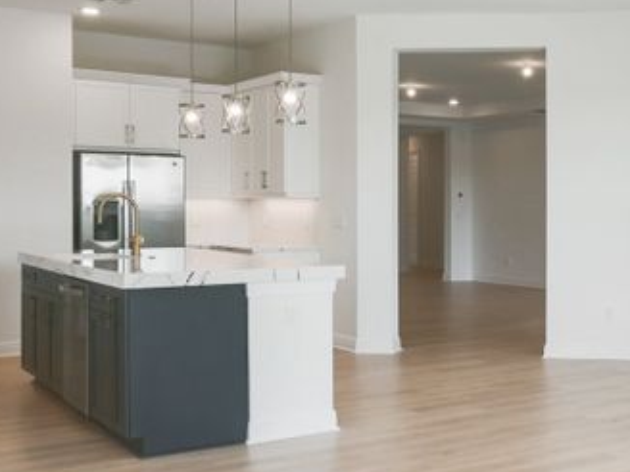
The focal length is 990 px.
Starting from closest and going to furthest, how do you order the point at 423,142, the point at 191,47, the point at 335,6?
the point at 335,6 → the point at 191,47 → the point at 423,142

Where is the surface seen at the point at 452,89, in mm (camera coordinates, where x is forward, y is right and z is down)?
(13135, 1841, -1946)

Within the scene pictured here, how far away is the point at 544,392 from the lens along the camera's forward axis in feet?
21.4

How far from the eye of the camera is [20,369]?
8.16m

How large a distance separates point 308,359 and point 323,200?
11.9ft

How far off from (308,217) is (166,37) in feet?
7.47

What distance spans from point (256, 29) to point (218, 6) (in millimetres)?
985

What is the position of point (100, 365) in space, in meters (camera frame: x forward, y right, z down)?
(5.68, -1.08, 0.69)

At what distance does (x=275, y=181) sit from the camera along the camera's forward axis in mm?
9216

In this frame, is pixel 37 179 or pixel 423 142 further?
pixel 423 142

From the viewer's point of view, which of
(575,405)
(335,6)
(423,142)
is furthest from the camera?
(423,142)

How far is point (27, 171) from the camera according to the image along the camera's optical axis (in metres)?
8.89

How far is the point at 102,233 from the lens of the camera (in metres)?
9.17

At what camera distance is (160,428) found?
5254mm

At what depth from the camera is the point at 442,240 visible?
1727cm

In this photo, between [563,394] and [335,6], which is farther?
[335,6]

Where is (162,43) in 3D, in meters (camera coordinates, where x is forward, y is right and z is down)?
(10.20, -1.38, -1.85)

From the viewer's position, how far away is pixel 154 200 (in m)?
9.44

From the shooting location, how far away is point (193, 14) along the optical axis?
8.81 metres

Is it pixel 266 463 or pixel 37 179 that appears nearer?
pixel 266 463

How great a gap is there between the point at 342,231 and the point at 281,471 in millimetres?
4047

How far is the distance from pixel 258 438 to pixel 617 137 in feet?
13.1

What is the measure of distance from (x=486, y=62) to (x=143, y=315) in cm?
647
